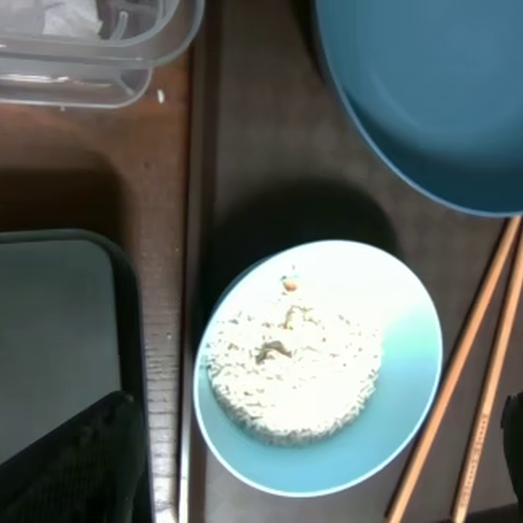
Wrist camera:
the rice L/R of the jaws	Left
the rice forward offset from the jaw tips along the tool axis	143 mm
